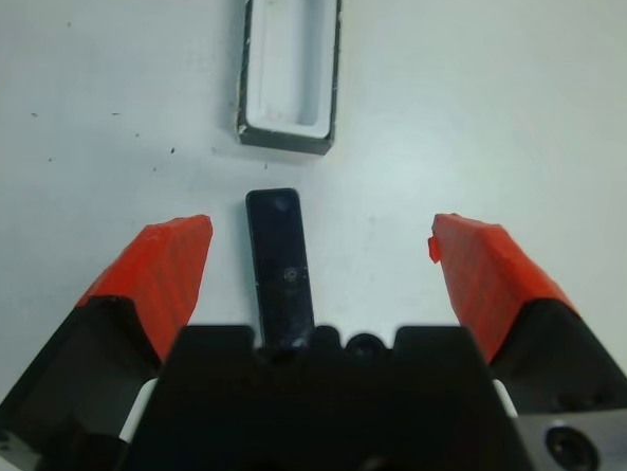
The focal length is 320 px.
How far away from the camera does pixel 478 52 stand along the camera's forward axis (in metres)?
0.213

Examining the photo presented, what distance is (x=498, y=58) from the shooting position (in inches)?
8.53

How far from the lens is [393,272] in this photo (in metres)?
0.192

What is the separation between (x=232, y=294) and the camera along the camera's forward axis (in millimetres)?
169

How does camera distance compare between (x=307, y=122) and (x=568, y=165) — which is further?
(x=568, y=165)

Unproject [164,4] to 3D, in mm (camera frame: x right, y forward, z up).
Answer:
(-77, 169, 119)

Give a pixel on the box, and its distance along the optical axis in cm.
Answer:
(289, 62), 18.0 cm

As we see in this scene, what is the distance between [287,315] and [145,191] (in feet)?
0.312

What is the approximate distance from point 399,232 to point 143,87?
159mm

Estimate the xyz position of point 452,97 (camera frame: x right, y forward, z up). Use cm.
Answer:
(9.0, 20.7, 8.9)

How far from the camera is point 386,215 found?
0.193m

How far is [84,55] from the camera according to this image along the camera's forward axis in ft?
0.521

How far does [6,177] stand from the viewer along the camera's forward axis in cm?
14.8

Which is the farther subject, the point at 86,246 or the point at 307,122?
the point at 307,122

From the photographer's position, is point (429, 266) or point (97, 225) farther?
point (429, 266)

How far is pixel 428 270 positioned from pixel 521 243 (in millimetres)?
75

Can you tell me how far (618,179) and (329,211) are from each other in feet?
0.778

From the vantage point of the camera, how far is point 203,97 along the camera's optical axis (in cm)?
17.1
